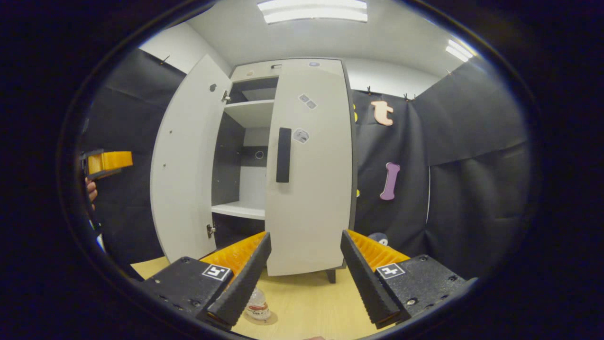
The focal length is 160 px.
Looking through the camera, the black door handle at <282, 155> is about 17 inches away.
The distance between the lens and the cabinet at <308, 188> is 17 inches.
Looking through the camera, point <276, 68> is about 20 inches away.
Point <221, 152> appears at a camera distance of 22 inches.
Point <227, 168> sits 25 inches from the camera.
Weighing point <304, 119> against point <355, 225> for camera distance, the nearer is point <304, 119>.
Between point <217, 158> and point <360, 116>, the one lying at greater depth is point <360, 116>.
